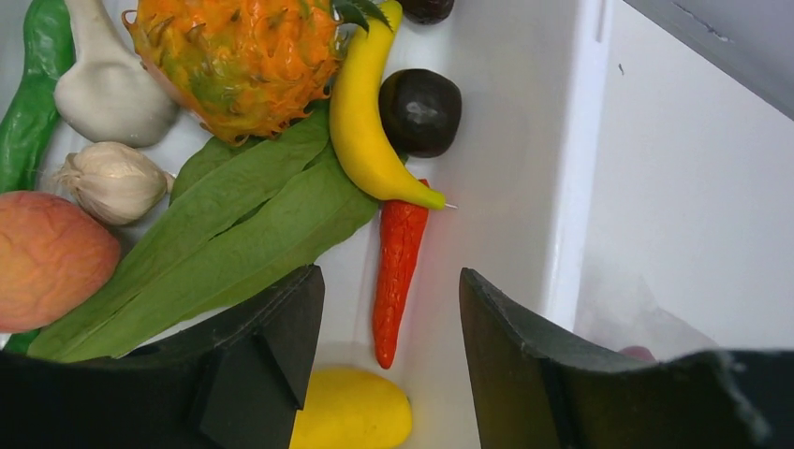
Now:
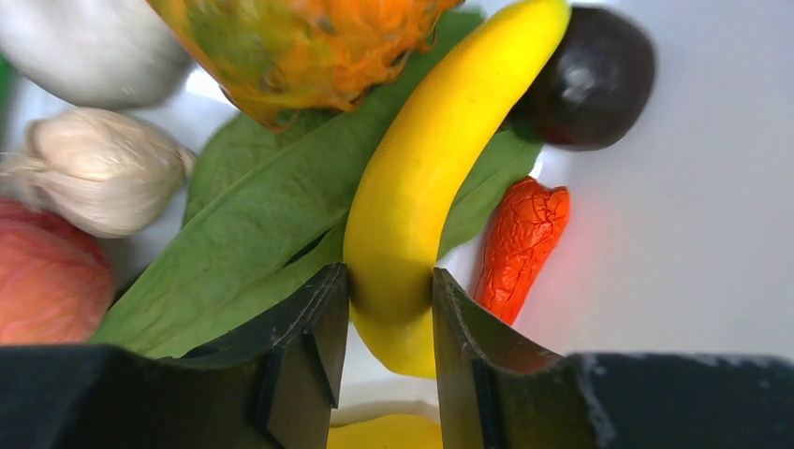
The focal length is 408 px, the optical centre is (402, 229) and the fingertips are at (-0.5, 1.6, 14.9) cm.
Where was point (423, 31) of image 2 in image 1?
[317, 83]
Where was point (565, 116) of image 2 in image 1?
[412, 132]
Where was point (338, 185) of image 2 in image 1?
[271, 178]
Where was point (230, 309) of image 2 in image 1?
[200, 251]
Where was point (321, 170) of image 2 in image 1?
[260, 170]
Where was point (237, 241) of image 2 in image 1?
[204, 213]
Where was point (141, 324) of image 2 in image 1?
[138, 273]
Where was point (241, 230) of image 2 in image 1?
[206, 206]
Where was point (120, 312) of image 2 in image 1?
[124, 267]
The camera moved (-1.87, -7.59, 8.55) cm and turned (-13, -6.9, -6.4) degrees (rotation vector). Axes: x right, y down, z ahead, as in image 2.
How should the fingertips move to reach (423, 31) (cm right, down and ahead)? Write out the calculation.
In image 1: (317, 83)
Lens distortion: small
With the camera's turn undone = (317, 83) rotated by (13, 6.9, 6.4) degrees = (384, -36)
Parallax in y = -36 − 31 = -67 px
Pixels from centre = -36 − 229 = -265 px
Depth = (focal length × move down − pixels from centre × move ahead) ÷ parallax = (408 × (-7.59) − (-265) × 8.55) ÷ (-67) = (-3096.72 − (-2265.75)) ÷ (-67) = -830.97 ÷ (-67) = 12.4 cm
Right of the camera = (x − centre x) × depth ÷ focal length = (423 − 402) × 12.4 ÷ 408 = 0.6 cm
Down from the camera = (y − centre y) × depth ÷ focal length = (31 − 229) × 12.4 ÷ 408 = -6.0 cm
From the fingertips = (right, down, depth) − fingertips = (0.6, -6.0, 12.4) − (-0.5, 1.6, 14.9) = (1.1, -7.6, -2.5) cm
Between the fingers? no
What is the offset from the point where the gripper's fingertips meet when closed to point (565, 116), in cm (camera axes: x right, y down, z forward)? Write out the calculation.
In image 1: (412, 132)
Lens distortion: small
With the camera's turn undone = (412, 132) rotated by (13, 6.9, 6.4) degrees = (482, 30)
Parallax in y = 30 − 116 = -86 px
Pixels from centre = 30 − 229 = -199 px
Depth = (focal length × move down − pixels from centre × move ahead) ÷ parallax = (408 × (-7.59) − (-199) × 8.55) ÷ (-86) = (-3096.72 − (-1701.45)) ÷ (-86) = -1395.27 ÷ (-86) = 16.2 cm
Right of the camera = (x − centre x) × depth ÷ focal length = (565 − 402) × 16.2 ÷ 408 = 6.5 cm
Down from the camera = (y − centre y) × depth ÷ focal length = (116 − 229) × 16.2 ÷ 408 = -4.5 cm
From the fingertips = (right, down, depth) − fingertips = (6.5, -4.5, 16.2) − (-0.5, 1.6, 14.9) = (7.0, -6.1, 1.3) cm
Between the fingers? no
